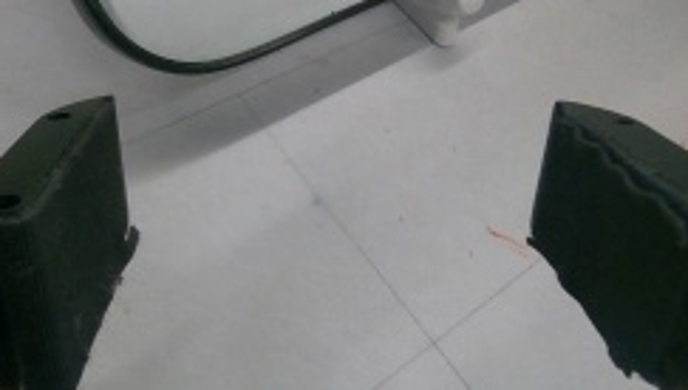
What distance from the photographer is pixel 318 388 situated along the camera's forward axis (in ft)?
0.477

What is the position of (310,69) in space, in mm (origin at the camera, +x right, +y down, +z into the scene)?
(-11, -40, 196)

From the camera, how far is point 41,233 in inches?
2.82

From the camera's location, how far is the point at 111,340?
0.452 ft

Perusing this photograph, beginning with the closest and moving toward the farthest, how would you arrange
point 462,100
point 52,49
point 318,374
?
point 318,374
point 52,49
point 462,100

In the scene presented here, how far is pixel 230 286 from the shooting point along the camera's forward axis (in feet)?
0.499

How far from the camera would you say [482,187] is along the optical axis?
19.0cm

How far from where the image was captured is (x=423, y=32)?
0.218 meters

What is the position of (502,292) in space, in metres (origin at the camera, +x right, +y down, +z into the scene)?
(0.043, 0.027, 0.172)

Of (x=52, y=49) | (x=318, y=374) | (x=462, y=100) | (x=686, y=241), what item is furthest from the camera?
(x=462, y=100)

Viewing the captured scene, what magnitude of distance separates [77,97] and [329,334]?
0.318 feet

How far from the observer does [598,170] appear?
0.092 m

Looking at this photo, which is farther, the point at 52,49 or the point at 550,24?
the point at 550,24

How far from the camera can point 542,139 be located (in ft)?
0.677

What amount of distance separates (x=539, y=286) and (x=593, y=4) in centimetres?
13.3

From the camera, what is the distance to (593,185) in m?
0.093

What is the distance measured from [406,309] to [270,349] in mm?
38

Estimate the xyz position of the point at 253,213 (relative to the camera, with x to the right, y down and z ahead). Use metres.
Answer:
(-0.025, 0.005, 0.165)

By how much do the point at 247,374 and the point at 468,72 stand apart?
128 mm

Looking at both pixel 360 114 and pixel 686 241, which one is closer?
pixel 686 241

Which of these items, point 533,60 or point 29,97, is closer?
point 29,97

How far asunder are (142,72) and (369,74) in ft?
0.235
